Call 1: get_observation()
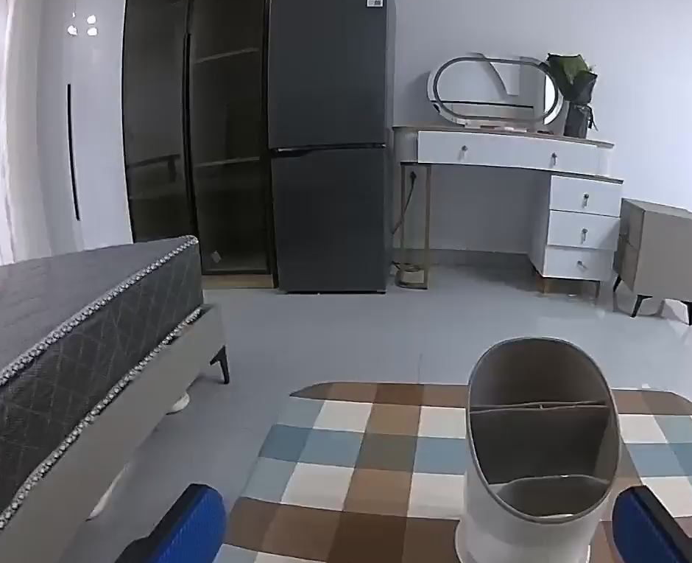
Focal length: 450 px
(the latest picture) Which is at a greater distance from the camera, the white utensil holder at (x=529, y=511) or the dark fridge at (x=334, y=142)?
dark fridge

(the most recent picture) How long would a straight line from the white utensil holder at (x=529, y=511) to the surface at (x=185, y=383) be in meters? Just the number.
0.956

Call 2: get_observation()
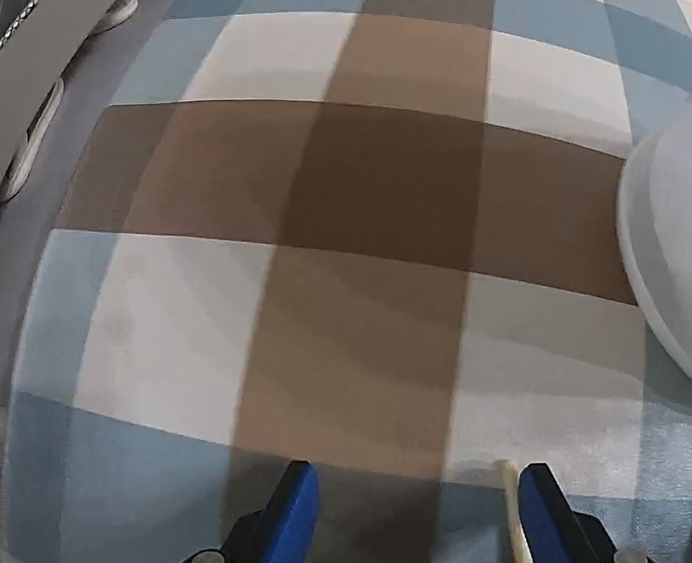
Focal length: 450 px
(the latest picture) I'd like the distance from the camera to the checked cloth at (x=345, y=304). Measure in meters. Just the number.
0.135

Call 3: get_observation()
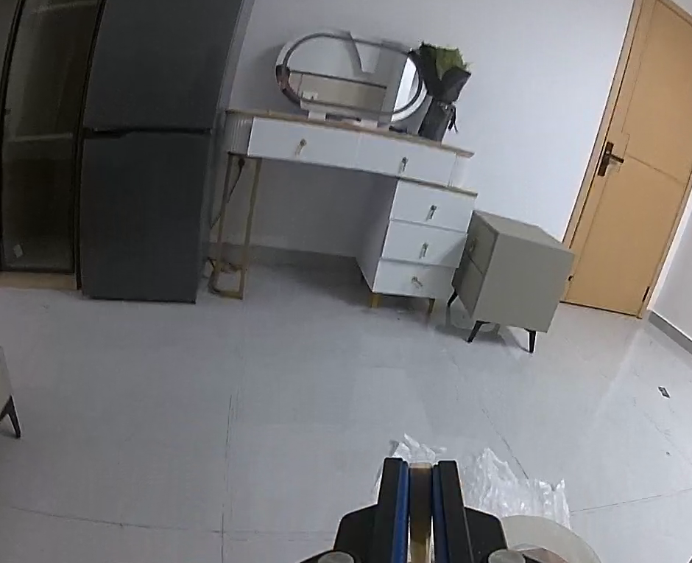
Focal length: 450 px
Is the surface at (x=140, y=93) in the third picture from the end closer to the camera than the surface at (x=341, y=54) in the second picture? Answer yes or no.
no

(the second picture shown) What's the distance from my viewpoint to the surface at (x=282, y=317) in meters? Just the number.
0.136

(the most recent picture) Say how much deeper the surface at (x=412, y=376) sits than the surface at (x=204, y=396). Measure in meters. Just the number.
0.275

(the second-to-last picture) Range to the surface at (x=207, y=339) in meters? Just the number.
0.135

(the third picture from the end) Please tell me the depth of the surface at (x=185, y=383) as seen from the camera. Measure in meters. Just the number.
1.049

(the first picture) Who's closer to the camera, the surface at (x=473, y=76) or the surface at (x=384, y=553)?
surface at (x=384, y=553)

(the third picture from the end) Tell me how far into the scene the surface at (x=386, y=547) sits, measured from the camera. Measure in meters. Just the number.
0.335

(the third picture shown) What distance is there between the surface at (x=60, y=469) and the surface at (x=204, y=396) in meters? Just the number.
0.460

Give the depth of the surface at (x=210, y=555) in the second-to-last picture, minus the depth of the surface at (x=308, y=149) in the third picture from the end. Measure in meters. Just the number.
-1.731

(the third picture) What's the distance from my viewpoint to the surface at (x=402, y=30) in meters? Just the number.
1.839

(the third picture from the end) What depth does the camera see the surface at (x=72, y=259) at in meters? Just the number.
1.171

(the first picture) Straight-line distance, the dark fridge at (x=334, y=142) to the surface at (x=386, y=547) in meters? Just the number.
1.643

